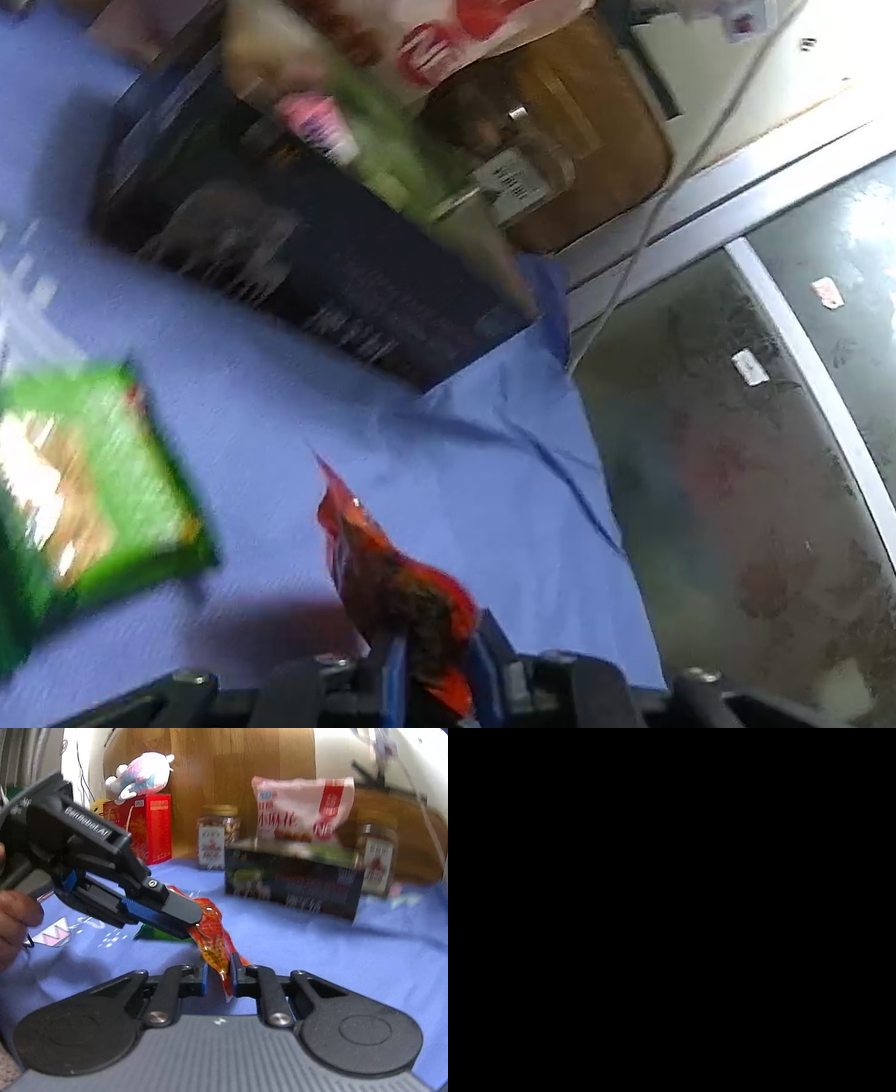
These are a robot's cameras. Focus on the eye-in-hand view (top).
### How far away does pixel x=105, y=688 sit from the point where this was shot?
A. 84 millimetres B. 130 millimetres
B

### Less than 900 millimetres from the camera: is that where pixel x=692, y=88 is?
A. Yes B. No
A

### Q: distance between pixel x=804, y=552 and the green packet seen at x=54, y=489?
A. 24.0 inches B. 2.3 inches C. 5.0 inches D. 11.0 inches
A

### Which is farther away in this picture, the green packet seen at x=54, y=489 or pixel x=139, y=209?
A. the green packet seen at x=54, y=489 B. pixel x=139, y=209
B

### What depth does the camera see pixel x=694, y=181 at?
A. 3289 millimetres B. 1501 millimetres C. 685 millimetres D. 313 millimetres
C

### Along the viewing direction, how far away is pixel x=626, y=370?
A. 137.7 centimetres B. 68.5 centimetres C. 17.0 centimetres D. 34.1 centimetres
B

